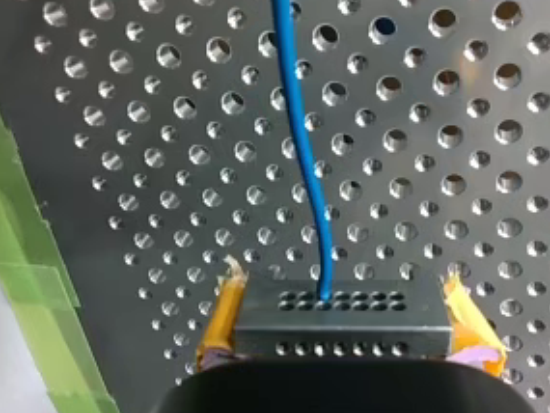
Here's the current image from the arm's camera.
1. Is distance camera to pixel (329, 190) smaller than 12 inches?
yes
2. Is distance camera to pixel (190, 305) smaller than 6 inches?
no
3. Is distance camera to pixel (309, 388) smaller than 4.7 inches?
yes
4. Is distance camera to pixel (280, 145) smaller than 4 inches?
no
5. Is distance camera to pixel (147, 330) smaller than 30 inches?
yes
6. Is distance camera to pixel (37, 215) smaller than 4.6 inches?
no
